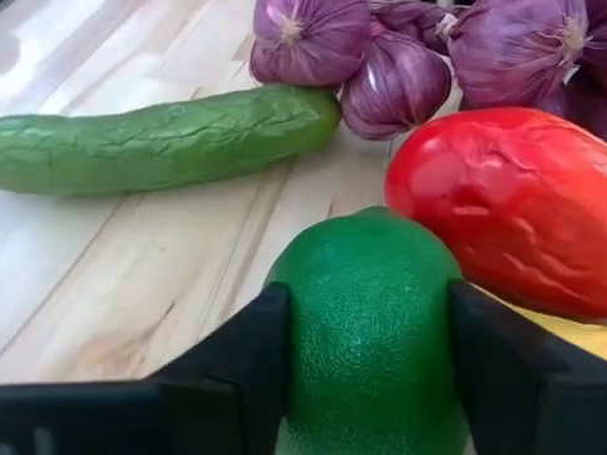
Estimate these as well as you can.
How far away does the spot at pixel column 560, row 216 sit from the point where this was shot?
12.1cm

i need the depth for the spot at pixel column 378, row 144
19.5cm

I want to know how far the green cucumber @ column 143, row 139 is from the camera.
17.6cm

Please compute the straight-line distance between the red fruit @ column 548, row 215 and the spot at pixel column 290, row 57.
11.3cm

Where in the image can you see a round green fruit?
column 371, row 316

